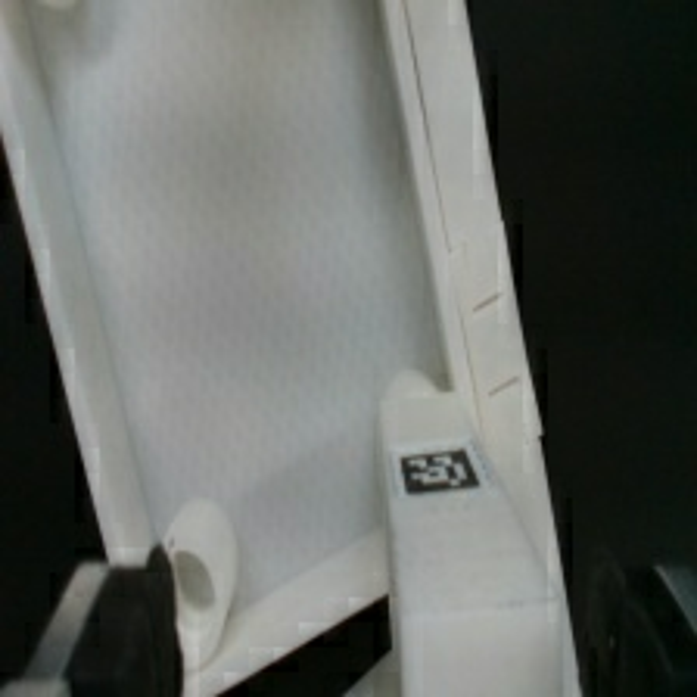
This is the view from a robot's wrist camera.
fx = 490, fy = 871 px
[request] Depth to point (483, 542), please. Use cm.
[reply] 11.1 cm
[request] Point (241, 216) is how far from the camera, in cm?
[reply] 21.1 cm
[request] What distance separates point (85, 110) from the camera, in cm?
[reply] 20.7 cm
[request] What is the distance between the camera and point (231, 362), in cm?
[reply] 21.7 cm
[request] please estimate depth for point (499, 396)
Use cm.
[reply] 19.4 cm
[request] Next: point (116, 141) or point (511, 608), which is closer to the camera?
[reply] point (511, 608)
